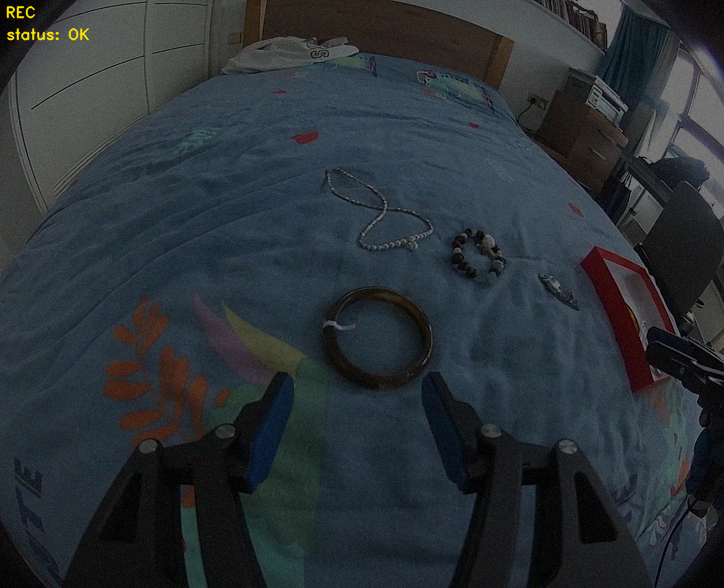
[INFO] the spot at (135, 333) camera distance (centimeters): 15.7
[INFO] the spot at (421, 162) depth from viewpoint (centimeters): 34.5
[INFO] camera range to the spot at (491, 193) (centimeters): 34.2
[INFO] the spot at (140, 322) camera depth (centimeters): 16.3
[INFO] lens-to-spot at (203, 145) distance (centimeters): 31.3
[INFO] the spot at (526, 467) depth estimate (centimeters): 6.1
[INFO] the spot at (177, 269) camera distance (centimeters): 19.1
